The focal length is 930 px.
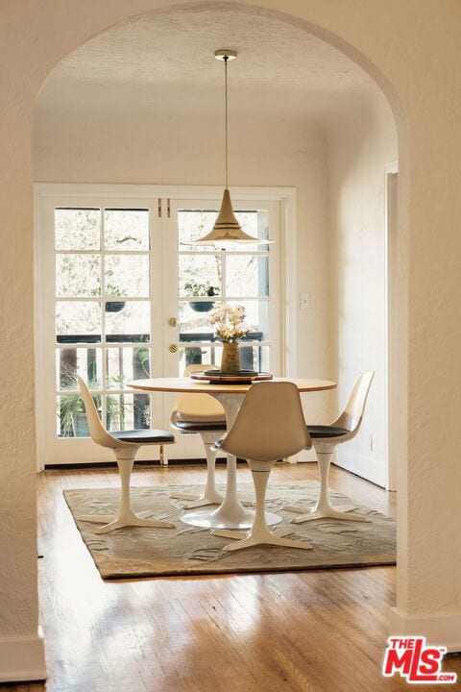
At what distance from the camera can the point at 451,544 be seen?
323 centimetres

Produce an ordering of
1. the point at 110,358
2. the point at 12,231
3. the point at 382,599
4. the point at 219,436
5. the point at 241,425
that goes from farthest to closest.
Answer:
the point at 110,358 > the point at 219,436 > the point at 241,425 > the point at 382,599 > the point at 12,231

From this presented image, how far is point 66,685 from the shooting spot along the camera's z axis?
9.36 feet

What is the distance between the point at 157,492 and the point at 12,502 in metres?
3.04

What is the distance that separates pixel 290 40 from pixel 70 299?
8.95 feet

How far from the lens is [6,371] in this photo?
2926 mm

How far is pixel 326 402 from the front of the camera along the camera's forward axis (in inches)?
285

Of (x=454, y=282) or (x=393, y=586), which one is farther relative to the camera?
(x=393, y=586)

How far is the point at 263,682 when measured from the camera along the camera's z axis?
2873 mm

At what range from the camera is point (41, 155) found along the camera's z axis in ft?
22.4

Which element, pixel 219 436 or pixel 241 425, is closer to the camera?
pixel 241 425

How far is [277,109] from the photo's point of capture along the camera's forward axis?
22.4 feet

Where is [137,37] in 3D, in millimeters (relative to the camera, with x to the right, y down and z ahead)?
(-503, -1671, 5062)

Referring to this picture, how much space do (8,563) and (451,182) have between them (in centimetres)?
193

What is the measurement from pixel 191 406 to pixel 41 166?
2242mm

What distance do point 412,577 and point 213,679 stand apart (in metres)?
0.78

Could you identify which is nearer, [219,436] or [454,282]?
[454,282]

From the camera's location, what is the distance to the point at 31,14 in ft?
9.49

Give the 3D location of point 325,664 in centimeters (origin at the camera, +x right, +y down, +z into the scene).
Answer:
(31, 103, 302)

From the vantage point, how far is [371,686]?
2852mm

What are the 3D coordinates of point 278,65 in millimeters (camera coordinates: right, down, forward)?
(288, -1698, 5656)

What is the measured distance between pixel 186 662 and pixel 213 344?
4.27m

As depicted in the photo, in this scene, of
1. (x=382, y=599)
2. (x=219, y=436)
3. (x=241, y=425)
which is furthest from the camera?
(x=219, y=436)
